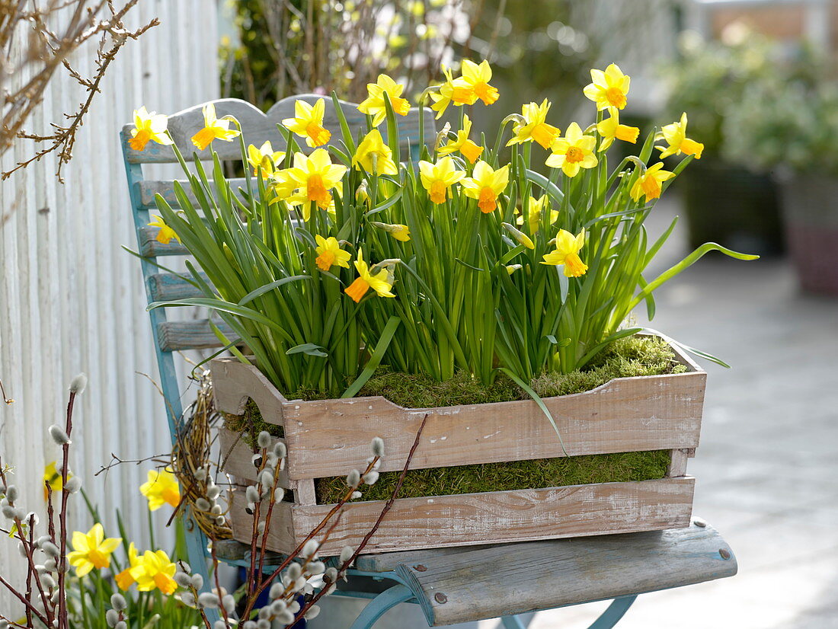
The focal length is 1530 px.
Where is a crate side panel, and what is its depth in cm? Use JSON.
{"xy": [510, 517], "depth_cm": 150.8}
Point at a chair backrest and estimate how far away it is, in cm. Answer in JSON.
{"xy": [166, 189], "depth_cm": 178.7}
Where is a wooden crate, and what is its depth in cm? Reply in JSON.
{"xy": [466, 445], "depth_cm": 148.5}
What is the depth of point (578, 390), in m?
1.52
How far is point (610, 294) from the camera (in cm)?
157.5
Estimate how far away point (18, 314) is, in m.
1.73
